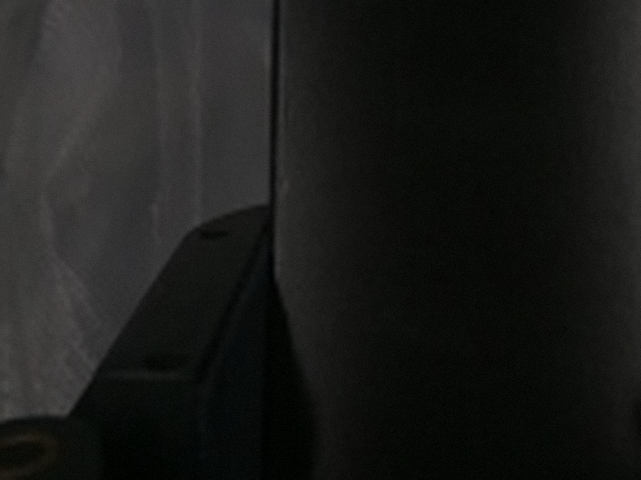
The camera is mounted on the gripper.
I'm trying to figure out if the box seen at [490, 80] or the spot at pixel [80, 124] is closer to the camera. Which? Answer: The box seen at [490, 80].
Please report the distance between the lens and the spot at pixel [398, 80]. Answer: 0.084 m.
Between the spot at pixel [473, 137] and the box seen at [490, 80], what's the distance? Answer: 0.006 m.
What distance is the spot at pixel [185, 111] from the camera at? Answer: 0.153 m.
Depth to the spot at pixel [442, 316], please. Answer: 0.079 m.
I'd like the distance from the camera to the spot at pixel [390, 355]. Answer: 0.079 m.
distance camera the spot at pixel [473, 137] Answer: 0.082 m.
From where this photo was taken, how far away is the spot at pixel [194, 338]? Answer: 0.069 m.
